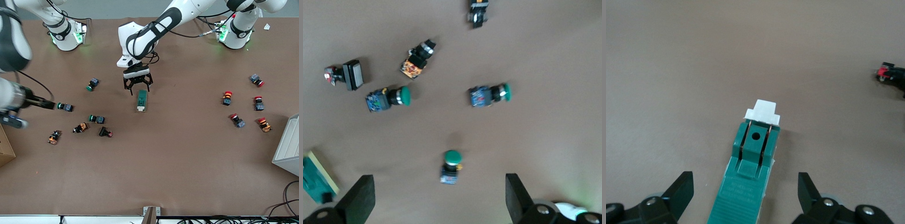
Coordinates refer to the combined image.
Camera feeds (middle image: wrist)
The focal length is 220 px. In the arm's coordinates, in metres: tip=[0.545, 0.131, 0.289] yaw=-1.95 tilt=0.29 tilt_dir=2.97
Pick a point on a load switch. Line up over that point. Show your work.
Load switch: at (309, 175)
Spot straight below the gripper: (437, 68)
Error right in the picture ≈ -0.276 m
Error up in the picture ≈ -0.209 m
Picture right, in the arm's axes = (cos(yaw), sin(yaw)) = (cos(-1.95), sin(-1.95)) = (-0.370, -0.929)
Picture up, in the arm's axes = (-sin(yaw), cos(yaw)) = (0.929, -0.370)
Move = error right × picture right + error up × picture up = -0.276 × (-0.370, -0.929) + (-0.209) × (0.929, -0.370) = (-0.092, 0.334) m
Goal = tip + move = (0.545, 0.131) + (-0.092, 0.334) = (0.453, 0.465) m
Distance to move = √((-0.092)² + 0.334²) = 0.346 m
Lined up before moving (within 0.02 m)? 0.346 ≥ 0.02, so no
